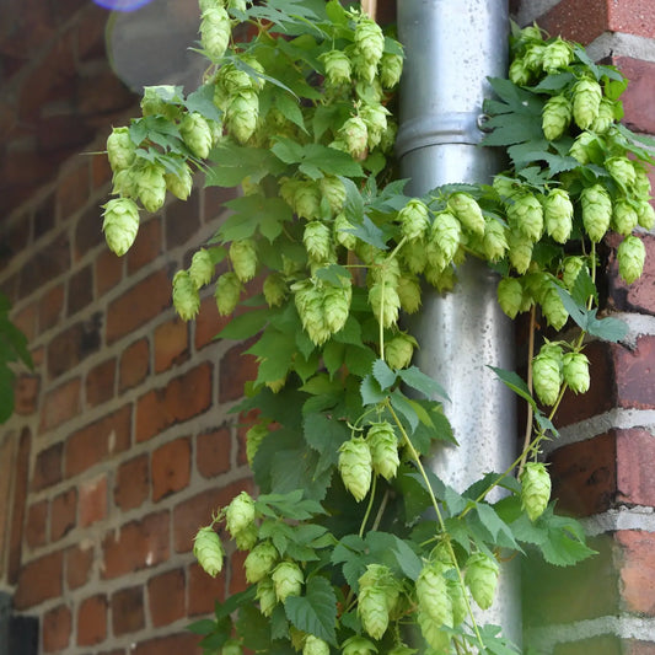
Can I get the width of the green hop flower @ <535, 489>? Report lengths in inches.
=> 0.8 inches.
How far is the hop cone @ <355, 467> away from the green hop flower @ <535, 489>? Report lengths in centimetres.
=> 12.7 centimetres.
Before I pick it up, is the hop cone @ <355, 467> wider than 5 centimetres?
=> No.
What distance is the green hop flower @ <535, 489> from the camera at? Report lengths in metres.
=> 1.305 metres.
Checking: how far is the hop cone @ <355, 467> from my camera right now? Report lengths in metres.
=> 1.304 metres.
